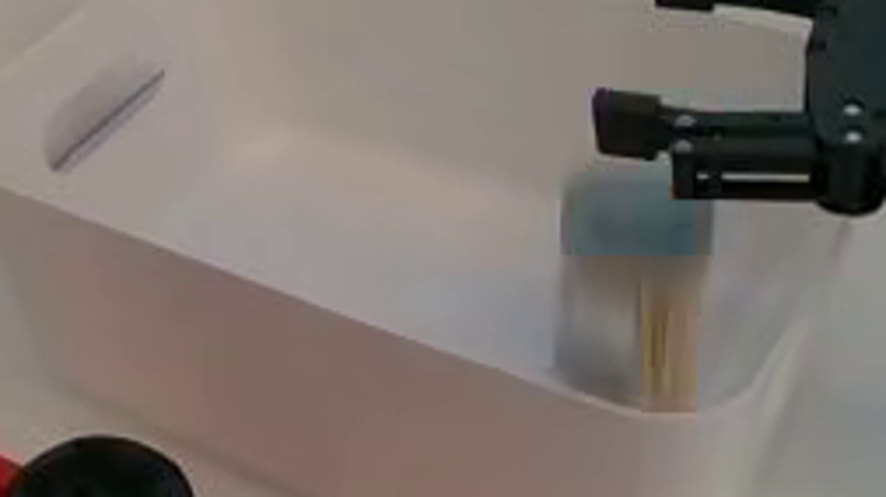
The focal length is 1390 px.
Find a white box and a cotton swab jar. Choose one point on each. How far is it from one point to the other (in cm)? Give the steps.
White box: pixel (236, 278), depth ≈ 42.1 cm
Cotton swab jar: pixel (635, 306), depth ≈ 44.5 cm
Offset in the image plane ≈ 12.8 cm
Depth offset = 44.5 − 42.1 = 2.4 cm
Distance = √(offset in the image plane² + depth offset²) = √(12.8² + 2.4²) = 13.0 cm
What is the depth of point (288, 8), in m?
0.607
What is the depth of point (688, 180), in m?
0.368
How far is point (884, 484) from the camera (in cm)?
48.3
